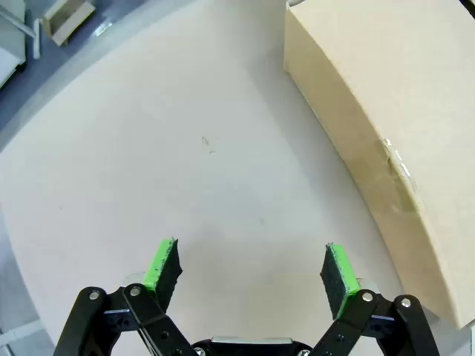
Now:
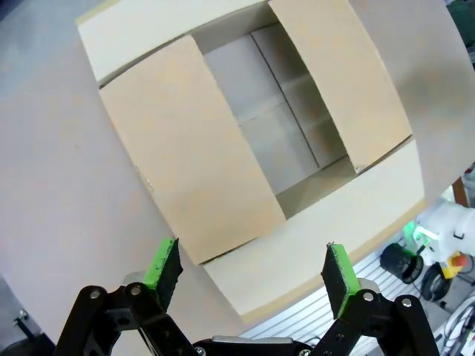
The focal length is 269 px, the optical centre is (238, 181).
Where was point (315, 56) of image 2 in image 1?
out of view
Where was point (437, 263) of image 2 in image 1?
out of view
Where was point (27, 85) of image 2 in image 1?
[120, 56]
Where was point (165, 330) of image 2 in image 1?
on the gripper
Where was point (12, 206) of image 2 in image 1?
[73, 236]
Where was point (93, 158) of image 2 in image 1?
[234, 160]
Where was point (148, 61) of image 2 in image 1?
out of view
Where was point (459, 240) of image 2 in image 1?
out of view
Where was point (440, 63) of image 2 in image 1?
out of view
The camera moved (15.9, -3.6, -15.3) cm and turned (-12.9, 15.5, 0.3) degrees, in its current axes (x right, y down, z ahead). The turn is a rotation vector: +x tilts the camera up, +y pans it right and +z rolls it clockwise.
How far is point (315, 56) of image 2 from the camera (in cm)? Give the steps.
Same point in image 1: out of view, so can't triangulate
Depth ≈ 29.1 cm
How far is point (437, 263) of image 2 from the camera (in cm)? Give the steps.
Same point in image 1: out of view, so can't triangulate
Depth ≈ 65.3 cm
